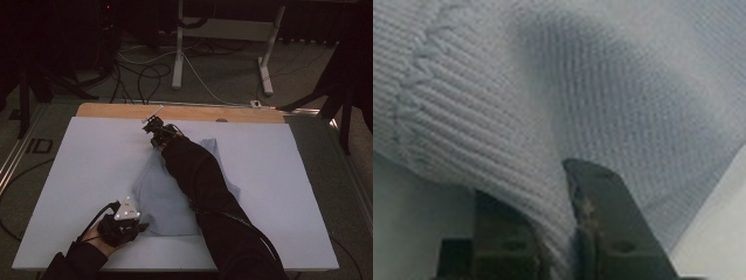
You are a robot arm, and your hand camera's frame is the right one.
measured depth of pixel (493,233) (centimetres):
8.2
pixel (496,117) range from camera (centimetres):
9.0
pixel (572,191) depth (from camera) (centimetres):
9.8
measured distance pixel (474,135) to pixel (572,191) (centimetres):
2.1
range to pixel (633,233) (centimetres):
8.5
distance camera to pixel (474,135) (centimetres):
8.8
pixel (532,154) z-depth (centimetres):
9.0
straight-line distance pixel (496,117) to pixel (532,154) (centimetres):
0.8
